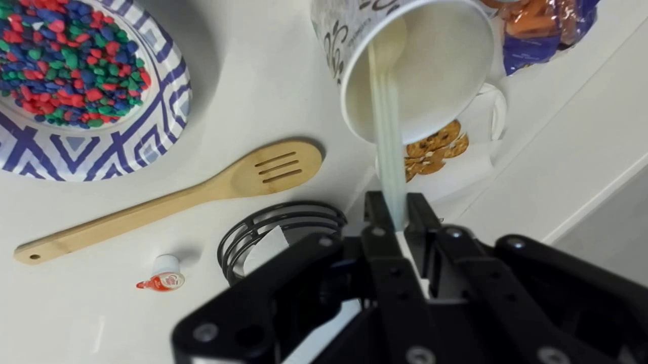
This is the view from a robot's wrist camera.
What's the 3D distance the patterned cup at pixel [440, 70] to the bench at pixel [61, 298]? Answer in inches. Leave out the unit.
18
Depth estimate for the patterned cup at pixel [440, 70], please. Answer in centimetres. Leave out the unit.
23
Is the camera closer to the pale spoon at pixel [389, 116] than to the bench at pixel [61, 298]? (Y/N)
Y
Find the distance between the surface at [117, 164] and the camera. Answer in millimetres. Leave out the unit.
272
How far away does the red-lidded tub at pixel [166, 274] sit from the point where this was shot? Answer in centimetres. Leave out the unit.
39
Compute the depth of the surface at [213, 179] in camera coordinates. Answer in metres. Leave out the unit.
0.35
